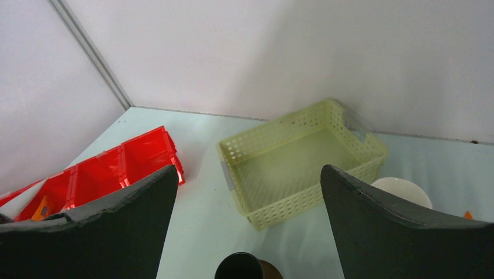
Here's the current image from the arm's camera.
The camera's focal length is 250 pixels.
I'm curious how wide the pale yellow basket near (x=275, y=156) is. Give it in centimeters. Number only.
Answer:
29.3
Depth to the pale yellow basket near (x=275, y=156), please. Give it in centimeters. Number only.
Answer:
60.8
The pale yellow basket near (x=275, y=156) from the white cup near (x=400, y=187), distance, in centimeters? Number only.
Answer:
28.9
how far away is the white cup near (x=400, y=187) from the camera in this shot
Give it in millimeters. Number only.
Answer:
372
